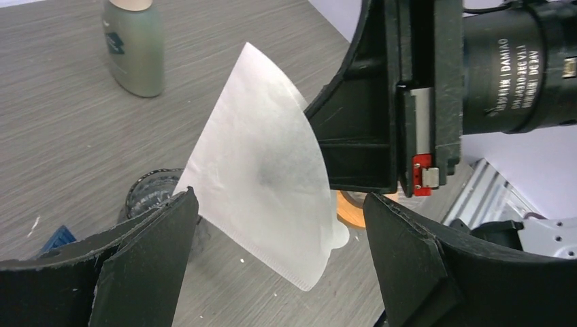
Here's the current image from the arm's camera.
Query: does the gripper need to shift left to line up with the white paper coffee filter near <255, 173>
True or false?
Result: true
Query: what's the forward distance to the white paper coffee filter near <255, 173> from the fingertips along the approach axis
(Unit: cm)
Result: 2.2 centimetres
